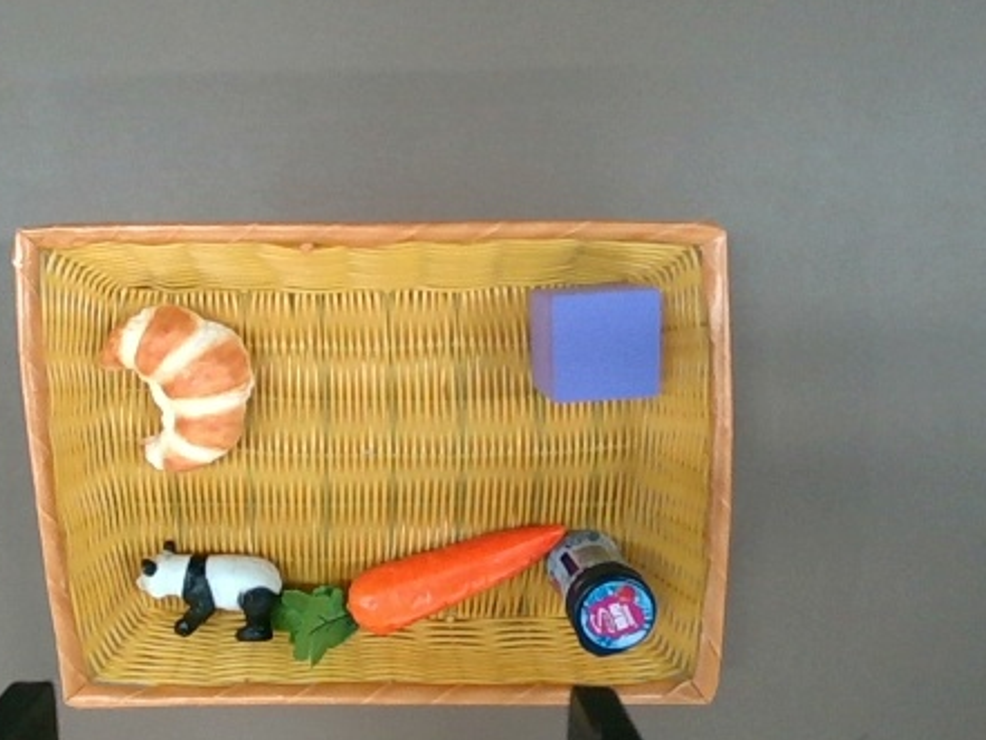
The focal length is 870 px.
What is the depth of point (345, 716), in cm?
59.3
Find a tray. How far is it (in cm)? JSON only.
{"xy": [383, 468], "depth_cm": 55.8}
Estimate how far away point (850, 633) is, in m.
0.582
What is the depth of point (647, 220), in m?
0.538
